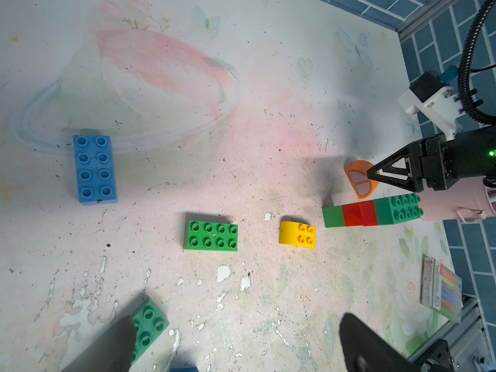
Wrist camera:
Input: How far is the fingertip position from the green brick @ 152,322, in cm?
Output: 15.8 cm
